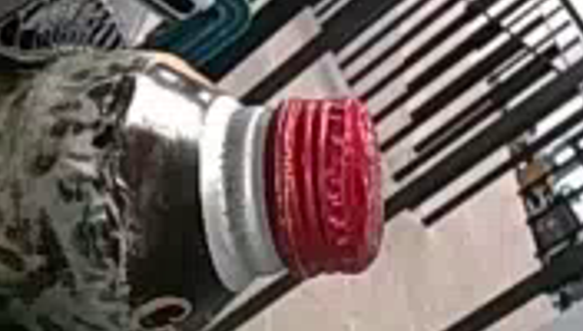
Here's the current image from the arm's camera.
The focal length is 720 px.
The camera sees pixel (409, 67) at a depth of 3548 mm.
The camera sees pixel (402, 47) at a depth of 3564 mm.
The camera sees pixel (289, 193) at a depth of 130 mm.
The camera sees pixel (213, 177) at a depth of 132 mm.
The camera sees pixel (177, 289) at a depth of 132 mm.
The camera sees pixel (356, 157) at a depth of 132 mm.
